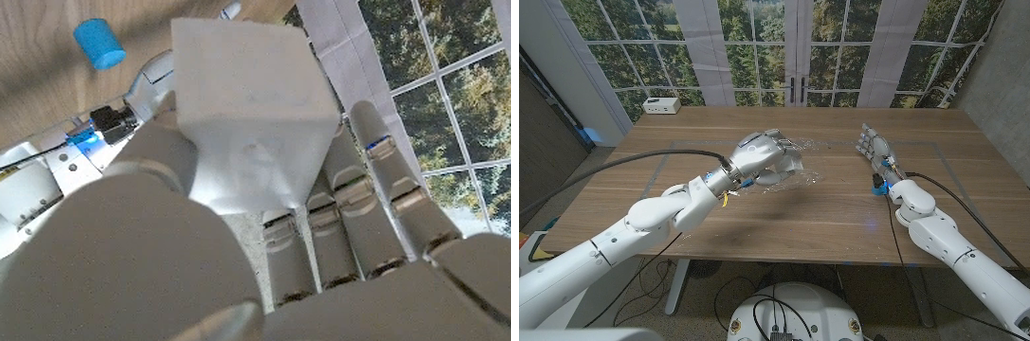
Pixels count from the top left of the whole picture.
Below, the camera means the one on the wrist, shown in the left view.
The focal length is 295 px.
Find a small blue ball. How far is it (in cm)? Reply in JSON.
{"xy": [98, 43], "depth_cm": 33.6}
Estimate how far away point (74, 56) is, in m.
0.373
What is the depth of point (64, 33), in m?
0.322
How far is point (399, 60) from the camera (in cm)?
63.0
